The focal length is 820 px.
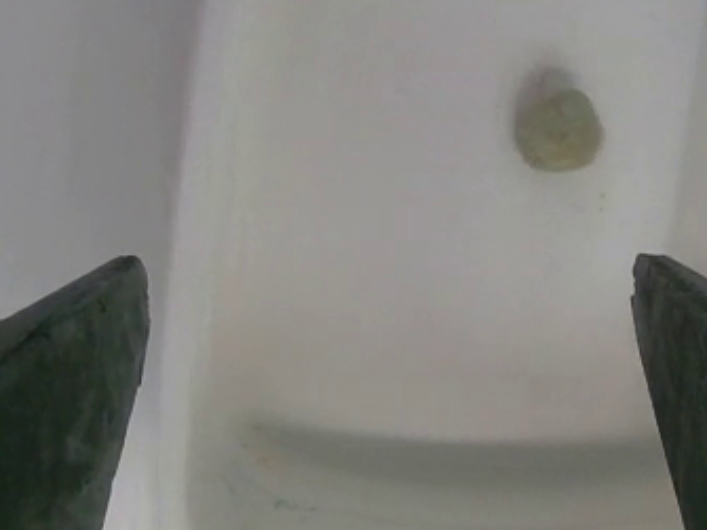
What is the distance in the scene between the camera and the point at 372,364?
1.055 ft

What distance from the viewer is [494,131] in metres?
0.317

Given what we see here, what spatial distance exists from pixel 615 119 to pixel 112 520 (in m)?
0.245

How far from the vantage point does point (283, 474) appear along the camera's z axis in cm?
31.6

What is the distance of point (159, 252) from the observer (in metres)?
0.297

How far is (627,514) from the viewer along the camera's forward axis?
352mm

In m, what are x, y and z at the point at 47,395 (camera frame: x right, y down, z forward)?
(-0.040, 0.017, 0.112)

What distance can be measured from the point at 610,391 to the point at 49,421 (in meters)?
0.278

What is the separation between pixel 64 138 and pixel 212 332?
3.38 inches

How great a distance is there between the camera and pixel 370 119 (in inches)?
12.03

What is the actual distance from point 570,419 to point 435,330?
7.2 cm

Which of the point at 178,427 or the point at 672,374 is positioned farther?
the point at 178,427

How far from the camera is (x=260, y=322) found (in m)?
0.309

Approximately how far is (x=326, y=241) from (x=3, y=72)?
0.413 ft

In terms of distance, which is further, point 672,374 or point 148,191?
point 148,191

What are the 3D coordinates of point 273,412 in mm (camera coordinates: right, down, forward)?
(-29, 54, 316)

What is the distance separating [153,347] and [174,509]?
0.074 meters

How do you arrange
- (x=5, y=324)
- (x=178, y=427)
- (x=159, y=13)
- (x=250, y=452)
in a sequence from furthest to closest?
(x=250, y=452) > (x=159, y=13) > (x=178, y=427) > (x=5, y=324)

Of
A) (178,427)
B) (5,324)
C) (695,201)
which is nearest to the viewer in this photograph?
(5,324)

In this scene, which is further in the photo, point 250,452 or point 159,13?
point 250,452

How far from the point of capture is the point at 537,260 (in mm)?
329

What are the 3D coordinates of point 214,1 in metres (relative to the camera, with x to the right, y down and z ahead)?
(-0.049, -0.094, 0.286)

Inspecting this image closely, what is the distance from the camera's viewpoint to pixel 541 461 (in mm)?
343
